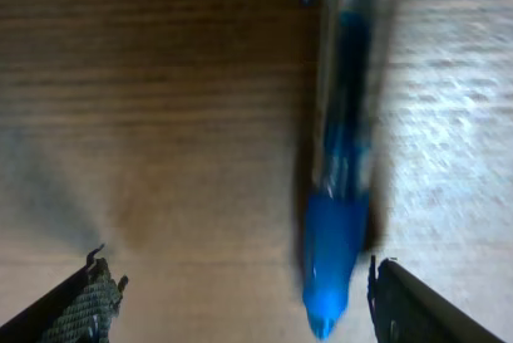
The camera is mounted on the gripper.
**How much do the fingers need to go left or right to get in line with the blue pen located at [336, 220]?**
right by 2 cm

